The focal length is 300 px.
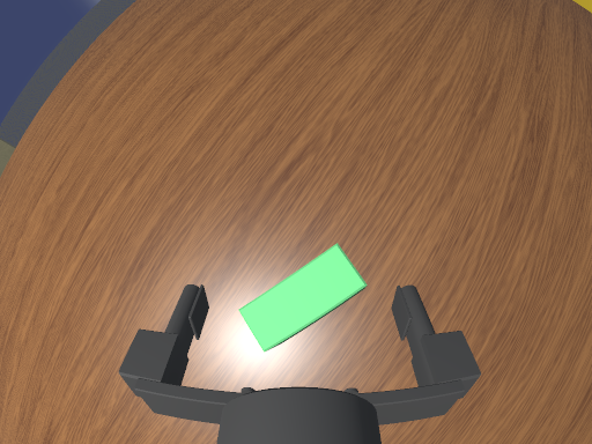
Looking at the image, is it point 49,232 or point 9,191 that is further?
point 9,191

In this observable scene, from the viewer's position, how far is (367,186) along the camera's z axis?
212mm

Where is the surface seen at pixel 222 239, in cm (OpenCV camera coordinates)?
(-5.6, 1.4, 22.2)

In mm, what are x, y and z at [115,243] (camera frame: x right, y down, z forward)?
(-171, 20, 243)

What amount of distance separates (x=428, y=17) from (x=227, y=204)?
0.293m

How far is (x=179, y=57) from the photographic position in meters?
0.301

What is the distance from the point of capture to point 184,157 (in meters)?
0.252

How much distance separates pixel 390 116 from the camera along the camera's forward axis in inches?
8.82

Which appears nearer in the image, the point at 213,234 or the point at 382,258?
the point at 382,258

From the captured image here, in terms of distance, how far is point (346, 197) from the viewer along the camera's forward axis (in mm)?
213

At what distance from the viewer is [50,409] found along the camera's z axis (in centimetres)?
20.9

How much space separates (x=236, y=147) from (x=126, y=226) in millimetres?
127

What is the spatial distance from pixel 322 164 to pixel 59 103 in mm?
455

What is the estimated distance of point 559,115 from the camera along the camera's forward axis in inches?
7.60

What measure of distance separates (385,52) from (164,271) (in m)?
0.283

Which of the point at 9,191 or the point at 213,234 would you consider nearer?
the point at 213,234

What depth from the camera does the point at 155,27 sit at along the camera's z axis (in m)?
0.342
